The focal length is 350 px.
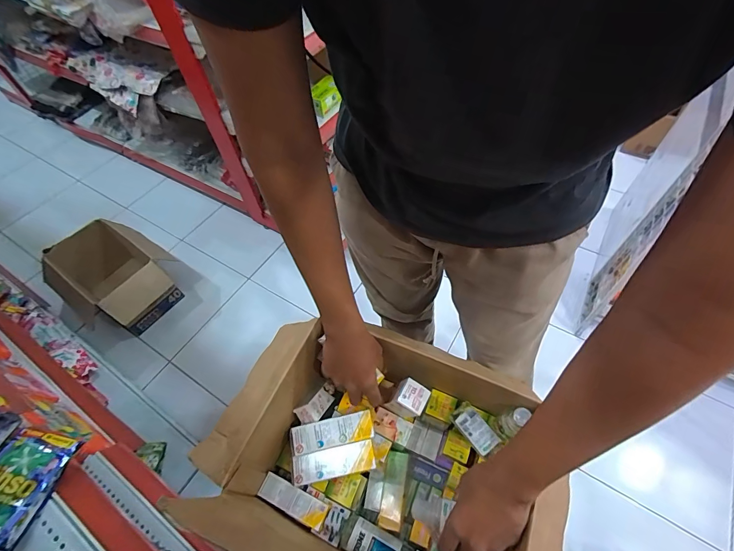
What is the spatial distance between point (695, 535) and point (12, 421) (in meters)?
1.546

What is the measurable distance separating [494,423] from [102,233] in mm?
1570

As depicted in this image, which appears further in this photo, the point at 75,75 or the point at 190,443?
the point at 75,75

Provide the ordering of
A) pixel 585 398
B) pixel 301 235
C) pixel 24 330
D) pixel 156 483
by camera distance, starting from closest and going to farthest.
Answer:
1. pixel 585 398
2. pixel 301 235
3. pixel 156 483
4. pixel 24 330

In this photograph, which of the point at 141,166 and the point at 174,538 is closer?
the point at 174,538

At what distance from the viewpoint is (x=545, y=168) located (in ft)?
0.910

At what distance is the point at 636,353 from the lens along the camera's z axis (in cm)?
25.1

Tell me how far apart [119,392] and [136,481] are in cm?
54.9

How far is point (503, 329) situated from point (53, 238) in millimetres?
2214

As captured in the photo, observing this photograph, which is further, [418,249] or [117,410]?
[117,410]

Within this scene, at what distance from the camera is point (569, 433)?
0.312 m

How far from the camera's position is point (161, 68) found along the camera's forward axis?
1.320 meters

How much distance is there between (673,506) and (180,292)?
1771 mm

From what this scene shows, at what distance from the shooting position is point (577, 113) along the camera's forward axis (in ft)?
0.708

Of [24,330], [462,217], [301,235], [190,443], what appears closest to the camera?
[301,235]

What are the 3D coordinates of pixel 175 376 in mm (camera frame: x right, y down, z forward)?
(-657, 343, 1211)

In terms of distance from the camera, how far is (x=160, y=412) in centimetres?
106.0

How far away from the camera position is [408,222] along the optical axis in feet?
1.480

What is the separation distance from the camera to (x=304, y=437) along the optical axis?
1.743ft

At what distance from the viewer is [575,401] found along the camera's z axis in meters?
0.303

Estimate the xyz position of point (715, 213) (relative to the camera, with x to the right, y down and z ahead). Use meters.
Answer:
(0.185, -0.033, 0.189)

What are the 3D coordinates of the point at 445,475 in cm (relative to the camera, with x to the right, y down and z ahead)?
(12.8, 32.6, 58.4)

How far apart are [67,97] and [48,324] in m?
1.545
